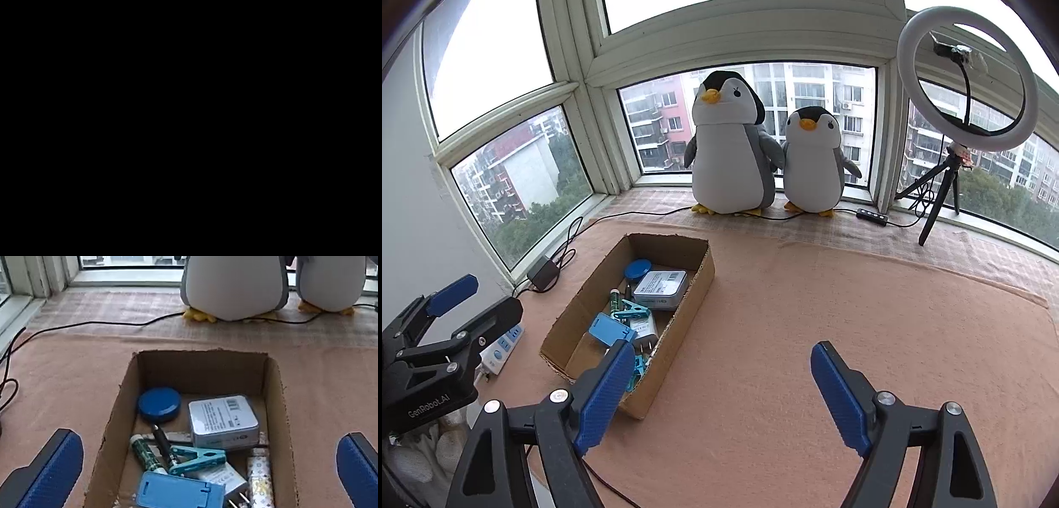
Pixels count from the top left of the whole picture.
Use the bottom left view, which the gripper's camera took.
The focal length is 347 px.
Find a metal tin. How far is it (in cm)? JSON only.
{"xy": [225, 422], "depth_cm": 34.3}
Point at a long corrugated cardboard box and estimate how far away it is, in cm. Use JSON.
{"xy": [118, 446], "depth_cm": 33.7}
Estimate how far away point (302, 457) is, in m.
0.355
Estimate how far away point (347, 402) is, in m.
0.419
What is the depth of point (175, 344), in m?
0.529
